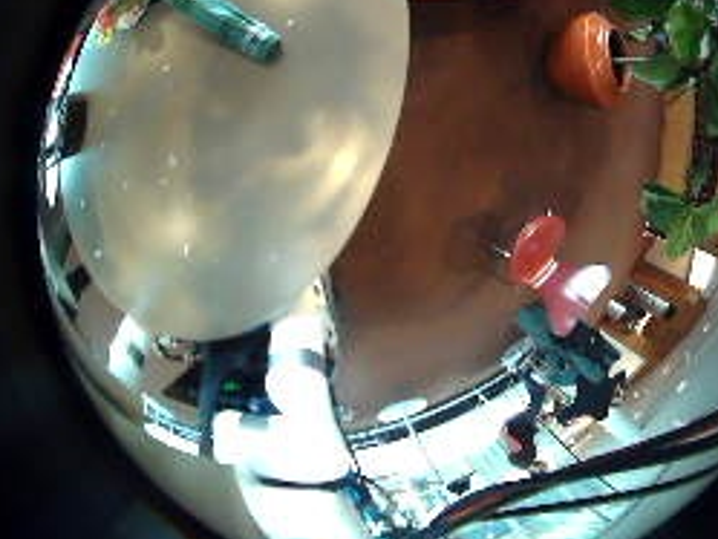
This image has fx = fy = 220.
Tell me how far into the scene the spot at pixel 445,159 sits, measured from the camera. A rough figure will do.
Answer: ~0.98 m.
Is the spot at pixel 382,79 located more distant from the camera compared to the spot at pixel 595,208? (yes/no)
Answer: No.
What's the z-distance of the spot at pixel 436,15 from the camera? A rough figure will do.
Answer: ~0.52 m.
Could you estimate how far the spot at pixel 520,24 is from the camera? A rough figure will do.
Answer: ~0.46 m.
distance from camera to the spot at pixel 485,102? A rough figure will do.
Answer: ~0.79 m.
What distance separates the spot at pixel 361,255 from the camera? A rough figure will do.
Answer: ~1.24 m.
